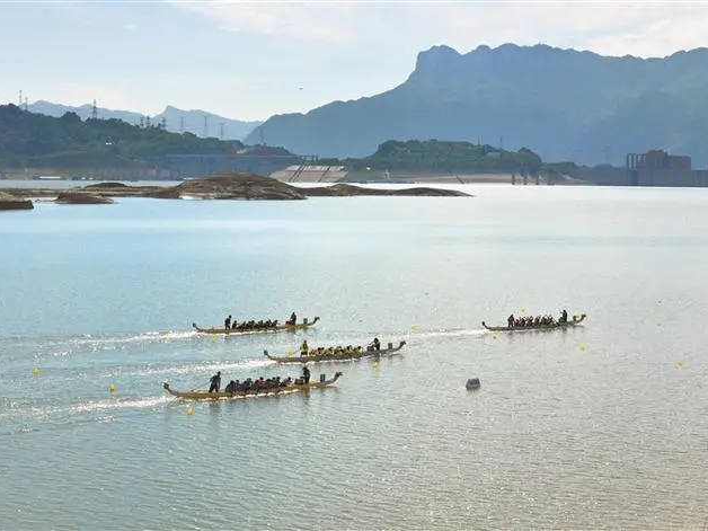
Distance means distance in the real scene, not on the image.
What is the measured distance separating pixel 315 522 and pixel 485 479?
9766 millimetres

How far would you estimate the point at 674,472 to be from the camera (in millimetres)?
51663

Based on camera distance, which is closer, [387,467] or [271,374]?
[387,467]

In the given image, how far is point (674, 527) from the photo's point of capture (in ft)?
147

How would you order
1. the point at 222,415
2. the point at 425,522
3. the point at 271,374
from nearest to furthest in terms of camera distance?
1. the point at 425,522
2. the point at 222,415
3. the point at 271,374

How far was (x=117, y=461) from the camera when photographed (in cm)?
5224

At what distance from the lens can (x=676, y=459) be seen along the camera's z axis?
53891 mm

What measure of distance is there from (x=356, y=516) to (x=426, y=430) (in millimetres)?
13986

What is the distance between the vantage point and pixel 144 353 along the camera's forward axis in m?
78.4

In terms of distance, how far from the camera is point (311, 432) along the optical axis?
5835 cm

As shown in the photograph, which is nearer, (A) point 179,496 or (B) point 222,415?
(A) point 179,496

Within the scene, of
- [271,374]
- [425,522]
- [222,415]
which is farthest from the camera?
[271,374]

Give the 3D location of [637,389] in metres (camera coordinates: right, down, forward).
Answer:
(19.20, 8.40, 70.42)

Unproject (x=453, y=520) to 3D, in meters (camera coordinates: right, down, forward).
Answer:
(4.33, 11.06, 45.02)

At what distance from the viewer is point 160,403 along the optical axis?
63050 millimetres

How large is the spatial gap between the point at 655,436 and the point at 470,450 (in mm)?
11155

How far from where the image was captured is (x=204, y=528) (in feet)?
144

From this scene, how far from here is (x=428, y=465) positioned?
5227 cm

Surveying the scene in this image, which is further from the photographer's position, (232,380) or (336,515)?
(232,380)

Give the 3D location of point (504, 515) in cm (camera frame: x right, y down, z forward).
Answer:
(661, 1099, 4558)

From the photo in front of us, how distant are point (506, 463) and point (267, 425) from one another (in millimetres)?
14559

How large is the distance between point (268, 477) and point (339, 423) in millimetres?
10432

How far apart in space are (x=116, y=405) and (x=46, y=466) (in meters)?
11.3
